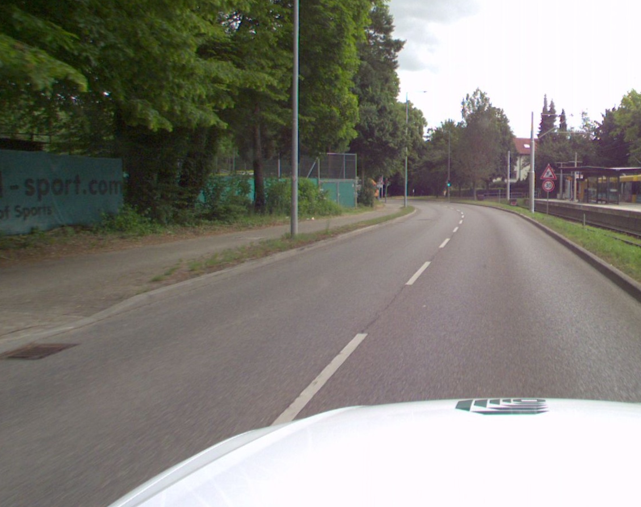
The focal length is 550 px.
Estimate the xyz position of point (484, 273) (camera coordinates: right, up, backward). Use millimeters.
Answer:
(3005, -401, -9902)

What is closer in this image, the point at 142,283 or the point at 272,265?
the point at 142,283

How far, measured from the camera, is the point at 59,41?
813 cm

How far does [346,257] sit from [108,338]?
7.20 metres

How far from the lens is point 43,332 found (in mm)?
7355

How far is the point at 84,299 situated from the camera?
29.3 feet

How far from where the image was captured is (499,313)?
6.58m

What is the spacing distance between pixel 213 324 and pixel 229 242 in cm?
909

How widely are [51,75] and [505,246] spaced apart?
10434 mm

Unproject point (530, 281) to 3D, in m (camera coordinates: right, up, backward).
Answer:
(3.41, -0.51, -8.59)

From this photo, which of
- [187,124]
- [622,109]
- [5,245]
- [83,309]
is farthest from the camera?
[622,109]

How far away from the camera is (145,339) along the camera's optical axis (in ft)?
22.5

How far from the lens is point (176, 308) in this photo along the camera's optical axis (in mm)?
8413

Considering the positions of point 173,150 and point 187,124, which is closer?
point 187,124

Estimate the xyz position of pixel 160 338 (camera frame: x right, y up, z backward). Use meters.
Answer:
(-1.55, -0.85, -6.82)

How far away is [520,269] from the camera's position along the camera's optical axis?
32.9ft

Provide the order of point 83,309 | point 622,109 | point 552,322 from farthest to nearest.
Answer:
1. point 622,109
2. point 83,309
3. point 552,322

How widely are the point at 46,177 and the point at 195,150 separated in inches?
161

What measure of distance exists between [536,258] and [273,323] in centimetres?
675

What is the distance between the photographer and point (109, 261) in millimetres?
12549

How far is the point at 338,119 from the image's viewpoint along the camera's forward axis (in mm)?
22380

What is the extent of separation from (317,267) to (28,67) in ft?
19.2

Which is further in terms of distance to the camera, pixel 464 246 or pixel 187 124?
pixel 464 246
